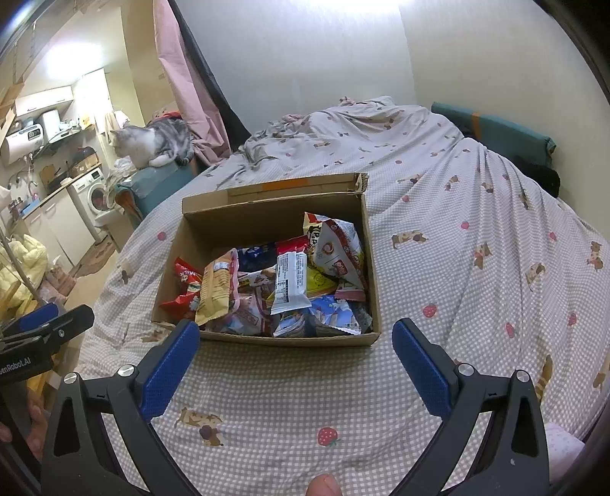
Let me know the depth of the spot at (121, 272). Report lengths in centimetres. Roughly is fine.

About 43 centimetres from the camera.

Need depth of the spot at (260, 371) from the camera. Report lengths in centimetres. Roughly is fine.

Maybe 27 centimetres.

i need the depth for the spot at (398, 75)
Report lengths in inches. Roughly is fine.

Looks like 49 inches.

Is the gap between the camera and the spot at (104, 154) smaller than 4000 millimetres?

Yep

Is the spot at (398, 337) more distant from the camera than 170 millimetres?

Nope

